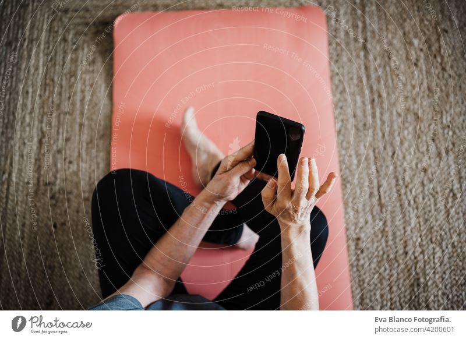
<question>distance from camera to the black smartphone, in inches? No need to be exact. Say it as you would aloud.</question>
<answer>thirty-five inches</answer>
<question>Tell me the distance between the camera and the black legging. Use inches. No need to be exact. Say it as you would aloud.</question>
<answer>forty-one inches</answer>
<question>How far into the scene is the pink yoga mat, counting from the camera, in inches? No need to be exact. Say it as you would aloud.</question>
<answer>forty-two inches</answer>
